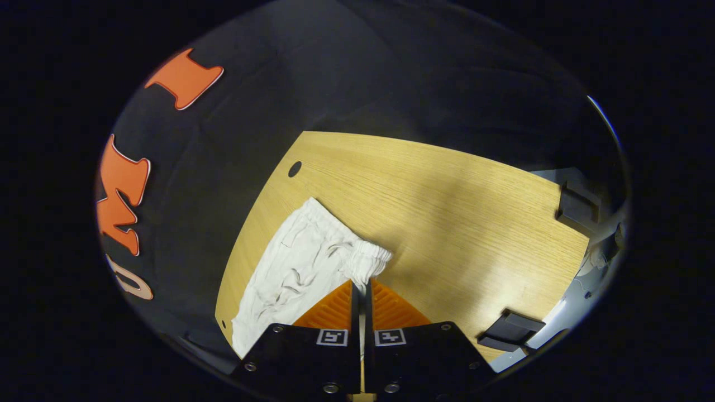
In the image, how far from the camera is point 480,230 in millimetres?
172

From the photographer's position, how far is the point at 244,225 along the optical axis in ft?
1.66

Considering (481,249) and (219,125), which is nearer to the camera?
(481,249)

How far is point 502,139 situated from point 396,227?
84.8 cm

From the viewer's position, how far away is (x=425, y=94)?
497 mm

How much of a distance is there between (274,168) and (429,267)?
0.55 metres

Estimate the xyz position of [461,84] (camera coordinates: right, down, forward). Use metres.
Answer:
(0.384, -0.514, 0.437)

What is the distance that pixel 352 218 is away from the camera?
0.922 feet

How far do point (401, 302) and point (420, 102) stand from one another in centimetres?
68.0

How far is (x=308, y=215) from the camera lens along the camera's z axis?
1.064 ft

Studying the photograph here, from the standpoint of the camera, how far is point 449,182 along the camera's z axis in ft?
0.72

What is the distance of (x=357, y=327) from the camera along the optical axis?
2.94 inches

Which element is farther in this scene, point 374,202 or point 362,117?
point 362,117

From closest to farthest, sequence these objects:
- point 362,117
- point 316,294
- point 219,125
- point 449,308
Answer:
1. point 449,308
2. point 316,294
3. point 219,125
4. point 362,117

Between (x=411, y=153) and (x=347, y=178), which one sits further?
(x=347, y=178)

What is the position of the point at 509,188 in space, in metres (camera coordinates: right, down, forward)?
(0.191, -0.024, 0.166)

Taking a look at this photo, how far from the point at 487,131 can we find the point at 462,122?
15.5cm

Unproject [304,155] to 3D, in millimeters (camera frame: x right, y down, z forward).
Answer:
(-150, -157, 463)

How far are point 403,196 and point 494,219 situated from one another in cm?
13.1

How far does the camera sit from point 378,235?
9.56 inches

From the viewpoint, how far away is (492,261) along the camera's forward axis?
14.9cm

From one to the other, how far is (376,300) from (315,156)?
405 mm

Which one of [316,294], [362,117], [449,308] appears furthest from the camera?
[362,117]
